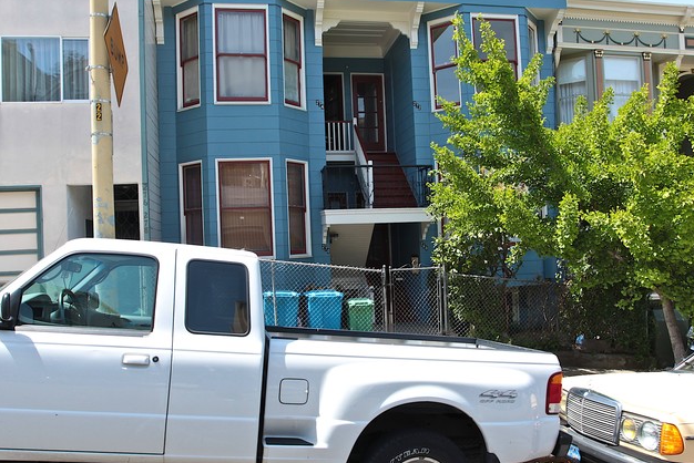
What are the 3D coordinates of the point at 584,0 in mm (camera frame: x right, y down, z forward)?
(5729, -5566, 16386)

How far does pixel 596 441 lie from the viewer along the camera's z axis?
539 centimetres

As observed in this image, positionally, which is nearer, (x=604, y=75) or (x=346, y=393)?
(x=346, y=393)

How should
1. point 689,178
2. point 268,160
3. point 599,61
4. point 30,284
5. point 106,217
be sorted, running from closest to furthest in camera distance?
point 30,284 → point 106,217 → point 689,178 → point 268,160 → point 599,61

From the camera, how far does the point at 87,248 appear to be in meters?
4.38

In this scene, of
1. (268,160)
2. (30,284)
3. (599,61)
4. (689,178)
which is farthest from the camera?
(599,61)

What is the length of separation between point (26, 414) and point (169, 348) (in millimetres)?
935

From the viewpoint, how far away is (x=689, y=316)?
8.45 m

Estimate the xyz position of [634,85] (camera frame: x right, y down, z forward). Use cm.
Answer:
(717, -363, 1692)

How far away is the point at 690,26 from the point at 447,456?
1675 cm

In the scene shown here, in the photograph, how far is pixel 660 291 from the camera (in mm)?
8394

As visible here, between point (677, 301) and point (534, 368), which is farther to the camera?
point (677, 301)

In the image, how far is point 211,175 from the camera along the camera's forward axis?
45.5 ft

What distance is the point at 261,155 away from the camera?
45.9ft

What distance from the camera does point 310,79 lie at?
14.9 meters

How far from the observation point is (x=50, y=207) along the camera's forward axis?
494 inches

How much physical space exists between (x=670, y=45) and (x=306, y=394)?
54.0 ft

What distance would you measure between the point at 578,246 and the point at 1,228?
1026 centimetres

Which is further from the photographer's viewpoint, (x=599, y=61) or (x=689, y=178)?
(x=599, y=61)

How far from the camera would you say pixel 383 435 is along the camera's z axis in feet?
14.8

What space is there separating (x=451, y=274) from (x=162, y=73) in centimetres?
760

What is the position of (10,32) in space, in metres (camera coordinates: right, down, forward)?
(-6.35, -3.75, 12.80)

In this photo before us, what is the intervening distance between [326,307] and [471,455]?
6974mm
